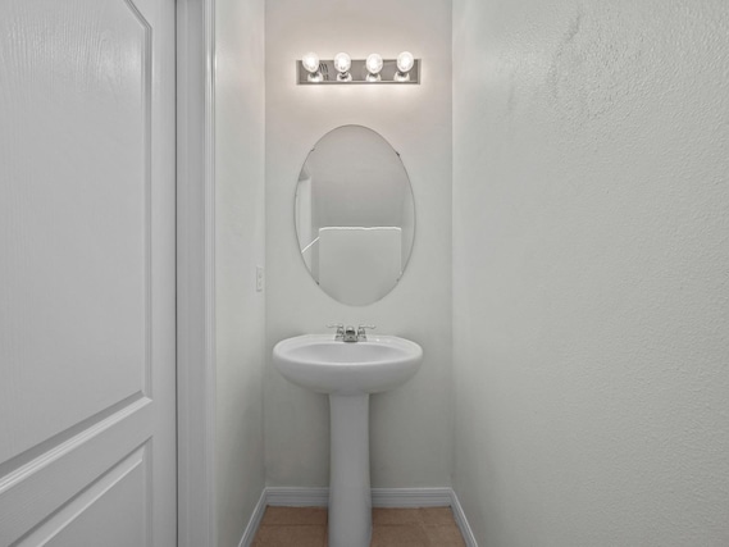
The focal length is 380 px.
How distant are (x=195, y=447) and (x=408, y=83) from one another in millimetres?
1800

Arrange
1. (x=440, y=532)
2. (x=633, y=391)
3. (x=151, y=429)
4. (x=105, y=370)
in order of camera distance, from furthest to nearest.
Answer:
(x=440, y=532) → (x=151, y=429) → (x=105, y=370) → (x=633, y=391)

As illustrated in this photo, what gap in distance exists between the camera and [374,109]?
74.9 inches

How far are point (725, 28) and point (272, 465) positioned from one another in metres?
2.08

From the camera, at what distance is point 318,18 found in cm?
190

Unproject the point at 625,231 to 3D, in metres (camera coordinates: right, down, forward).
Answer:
(0.44, -0.07, 0.64)

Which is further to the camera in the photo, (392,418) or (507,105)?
(392,418)

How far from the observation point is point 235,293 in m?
1.40

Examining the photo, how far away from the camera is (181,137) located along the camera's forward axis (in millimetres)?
1115

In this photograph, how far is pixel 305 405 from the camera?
187cm

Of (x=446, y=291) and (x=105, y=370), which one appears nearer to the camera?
(x=105, y=370)

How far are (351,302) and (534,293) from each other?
103 centimetres

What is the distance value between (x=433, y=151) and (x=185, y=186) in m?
1.23

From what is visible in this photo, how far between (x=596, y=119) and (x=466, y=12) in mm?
1232

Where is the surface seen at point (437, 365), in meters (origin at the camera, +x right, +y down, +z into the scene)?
(0.36, 0.46, 1.87)

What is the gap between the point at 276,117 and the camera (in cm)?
189

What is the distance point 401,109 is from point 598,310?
4.94ft

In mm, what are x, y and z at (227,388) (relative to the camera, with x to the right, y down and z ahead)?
(-487, 409, 1339)

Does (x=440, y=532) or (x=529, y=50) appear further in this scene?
(x=440, y=532)

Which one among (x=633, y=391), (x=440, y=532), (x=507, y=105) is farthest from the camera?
(x=440, y=532)

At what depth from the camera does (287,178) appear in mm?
1903

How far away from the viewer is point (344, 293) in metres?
1.89

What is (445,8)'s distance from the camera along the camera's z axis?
1899 millimetres
